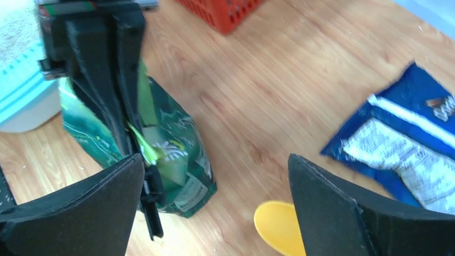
lateral correction for the green bag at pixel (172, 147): left
the yellow scoop offset left or right of the fingertips: right by 3 inches
side shift to align with the blue printed packet: right by 9 inches
